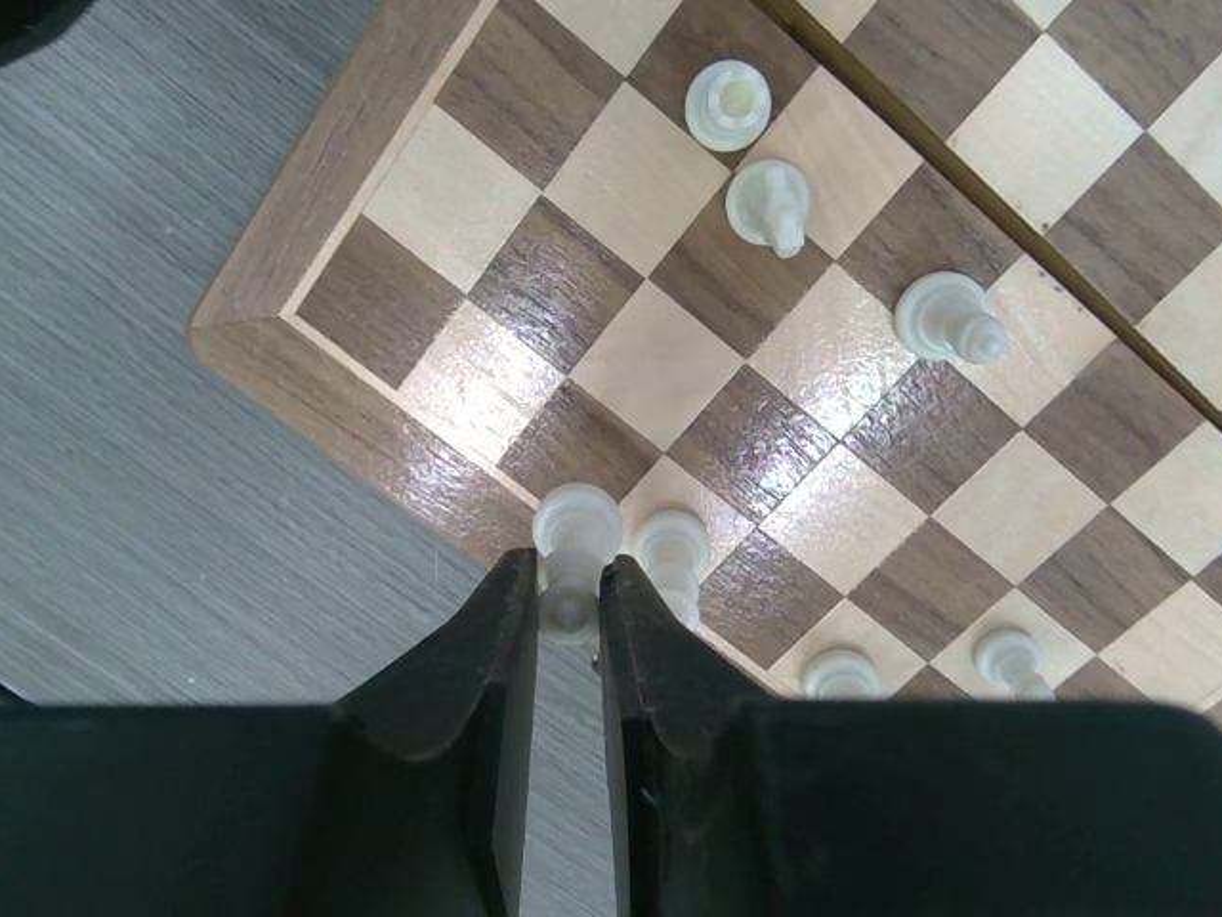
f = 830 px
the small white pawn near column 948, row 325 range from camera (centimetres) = 17.8
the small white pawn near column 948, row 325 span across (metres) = 0.021
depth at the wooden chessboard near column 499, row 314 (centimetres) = 19.6
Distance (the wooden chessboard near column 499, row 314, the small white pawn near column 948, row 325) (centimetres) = 10.1
